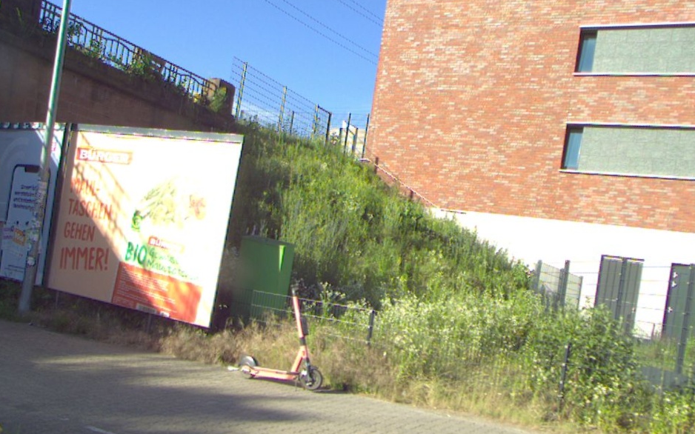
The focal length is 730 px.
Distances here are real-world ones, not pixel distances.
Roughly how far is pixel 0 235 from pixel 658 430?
1097 centimetres

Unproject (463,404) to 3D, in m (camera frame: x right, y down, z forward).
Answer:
(1.35, 2.11, 8.49)

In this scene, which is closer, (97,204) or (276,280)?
(276,280)

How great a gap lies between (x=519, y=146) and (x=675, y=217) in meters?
5.25

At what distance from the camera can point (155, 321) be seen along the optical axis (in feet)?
37.1

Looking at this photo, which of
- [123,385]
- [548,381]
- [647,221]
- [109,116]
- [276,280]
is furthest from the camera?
[647,221]

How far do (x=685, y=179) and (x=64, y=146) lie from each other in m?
17.8

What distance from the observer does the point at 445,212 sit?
25.6 meters

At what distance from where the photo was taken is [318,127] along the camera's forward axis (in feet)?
93.3

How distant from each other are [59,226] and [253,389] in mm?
5646

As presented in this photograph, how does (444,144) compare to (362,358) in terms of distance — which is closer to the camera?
(362,358)

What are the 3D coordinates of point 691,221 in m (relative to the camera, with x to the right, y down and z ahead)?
(10.12, 0.17, 22.09)

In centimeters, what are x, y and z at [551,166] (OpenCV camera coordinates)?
(658, -155, 2417)

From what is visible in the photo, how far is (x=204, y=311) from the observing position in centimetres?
1033

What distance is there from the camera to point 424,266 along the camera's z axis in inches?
665

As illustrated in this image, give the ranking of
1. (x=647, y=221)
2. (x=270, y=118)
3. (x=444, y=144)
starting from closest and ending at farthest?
(x=647, y=221) < (x=270, y=118) < (x=444, y=144)

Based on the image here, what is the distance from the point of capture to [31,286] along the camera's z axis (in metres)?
11.7

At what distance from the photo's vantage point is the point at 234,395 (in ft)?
25.2

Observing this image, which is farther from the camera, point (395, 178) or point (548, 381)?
point (395, 178)

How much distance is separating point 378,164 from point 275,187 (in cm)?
914

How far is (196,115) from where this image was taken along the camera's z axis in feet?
67.3

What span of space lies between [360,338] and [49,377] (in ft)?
13.7

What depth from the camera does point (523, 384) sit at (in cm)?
871
